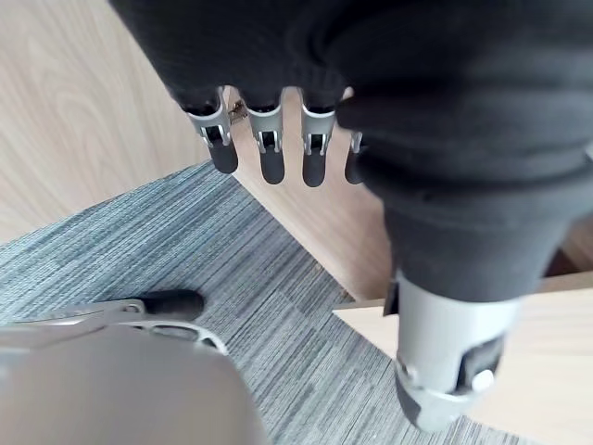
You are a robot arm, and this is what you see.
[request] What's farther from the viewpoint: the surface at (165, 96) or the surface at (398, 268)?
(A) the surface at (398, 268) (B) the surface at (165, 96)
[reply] B
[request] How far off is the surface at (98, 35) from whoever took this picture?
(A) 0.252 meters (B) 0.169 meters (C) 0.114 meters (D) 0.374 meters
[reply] A
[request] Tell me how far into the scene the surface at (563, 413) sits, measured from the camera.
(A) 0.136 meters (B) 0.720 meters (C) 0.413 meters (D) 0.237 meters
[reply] C
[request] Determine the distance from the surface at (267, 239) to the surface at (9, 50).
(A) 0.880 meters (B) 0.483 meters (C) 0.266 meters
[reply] B
